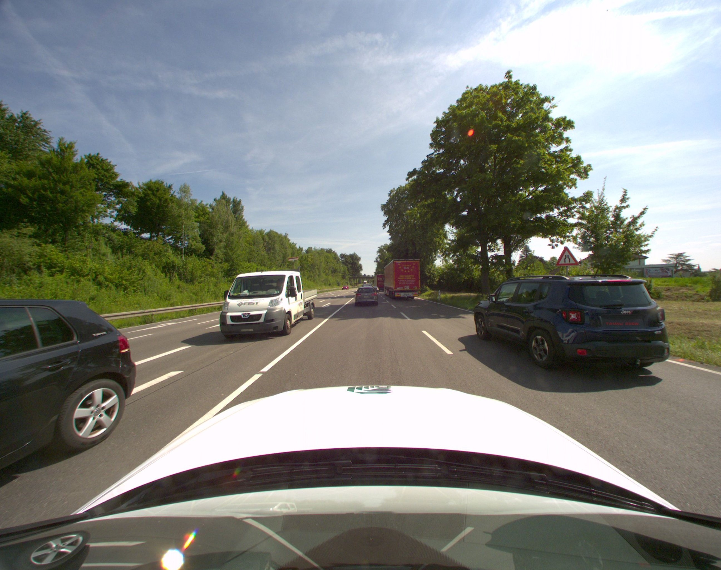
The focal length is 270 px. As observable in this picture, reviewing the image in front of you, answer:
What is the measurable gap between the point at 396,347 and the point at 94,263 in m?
32.1

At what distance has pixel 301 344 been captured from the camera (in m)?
7.10

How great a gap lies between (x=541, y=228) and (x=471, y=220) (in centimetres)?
470

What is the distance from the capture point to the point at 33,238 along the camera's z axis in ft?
71.2

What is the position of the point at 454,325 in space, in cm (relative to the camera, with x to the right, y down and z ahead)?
(323, 151, 979)

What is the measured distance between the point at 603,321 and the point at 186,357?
7.96 metres

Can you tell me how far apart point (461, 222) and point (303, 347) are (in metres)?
14.9

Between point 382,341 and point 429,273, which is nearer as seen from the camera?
point 382,341

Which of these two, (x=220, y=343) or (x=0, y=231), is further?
(x=0, y=231)

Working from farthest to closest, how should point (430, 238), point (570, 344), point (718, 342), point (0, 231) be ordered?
point (430, 238) > point (0, 231) > point (718, 342) > point (570, 344)

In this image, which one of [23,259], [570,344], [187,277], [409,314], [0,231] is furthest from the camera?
[187,277]

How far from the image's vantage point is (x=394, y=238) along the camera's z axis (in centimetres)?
4425

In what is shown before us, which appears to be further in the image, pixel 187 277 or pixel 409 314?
pixel 187 277

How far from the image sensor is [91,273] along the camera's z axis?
21118mm

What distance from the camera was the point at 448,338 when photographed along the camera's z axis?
24.9ft

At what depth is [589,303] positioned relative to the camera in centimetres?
397

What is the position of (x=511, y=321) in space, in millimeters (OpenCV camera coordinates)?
(3125, 798, 5786)

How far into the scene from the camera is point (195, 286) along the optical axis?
32.6 m

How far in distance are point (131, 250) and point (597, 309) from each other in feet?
127

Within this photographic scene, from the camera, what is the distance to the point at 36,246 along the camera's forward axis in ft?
59.1

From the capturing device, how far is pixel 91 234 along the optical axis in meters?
24.9

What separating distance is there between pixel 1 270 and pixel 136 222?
17299 mm

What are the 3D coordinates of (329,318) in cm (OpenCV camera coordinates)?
(-171, 164, 1284)
